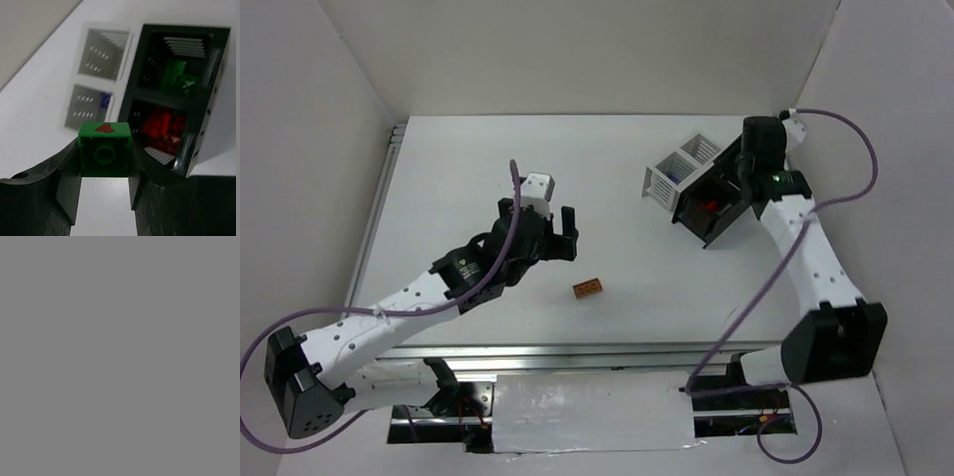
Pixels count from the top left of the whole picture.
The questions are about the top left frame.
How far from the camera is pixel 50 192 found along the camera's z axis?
0.069m

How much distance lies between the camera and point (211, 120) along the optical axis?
0.335 metres

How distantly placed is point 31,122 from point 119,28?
0.395m

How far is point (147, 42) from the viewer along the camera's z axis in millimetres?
258

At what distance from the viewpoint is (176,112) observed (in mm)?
299

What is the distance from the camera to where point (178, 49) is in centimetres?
29.2

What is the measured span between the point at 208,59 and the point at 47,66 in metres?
0.437

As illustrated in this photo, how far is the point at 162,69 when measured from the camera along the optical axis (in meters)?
0.326

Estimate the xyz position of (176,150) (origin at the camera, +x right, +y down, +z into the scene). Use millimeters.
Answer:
(92, 52, 309)

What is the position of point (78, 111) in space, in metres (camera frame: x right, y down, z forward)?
(-0.070, -0.012, 0.340)

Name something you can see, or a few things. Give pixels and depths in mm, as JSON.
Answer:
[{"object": "black slatted two-compartment box", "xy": [219, 59], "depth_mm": 218}, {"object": "green square plastic brick", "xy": [104, 148], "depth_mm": 126}]

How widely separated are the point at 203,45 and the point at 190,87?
0.068 m

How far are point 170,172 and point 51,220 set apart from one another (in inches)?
1.98

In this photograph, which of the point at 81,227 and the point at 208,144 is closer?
the point at 208,144

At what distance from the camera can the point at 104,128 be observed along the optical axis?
0.130 metres

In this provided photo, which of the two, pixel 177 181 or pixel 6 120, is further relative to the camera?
pixel 6 120

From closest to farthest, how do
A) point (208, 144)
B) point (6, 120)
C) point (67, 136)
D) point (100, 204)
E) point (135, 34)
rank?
point (135, 34), point (208, 144), point (100, 204), point (67, 136), point (6, 120)

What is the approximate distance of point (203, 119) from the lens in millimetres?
223
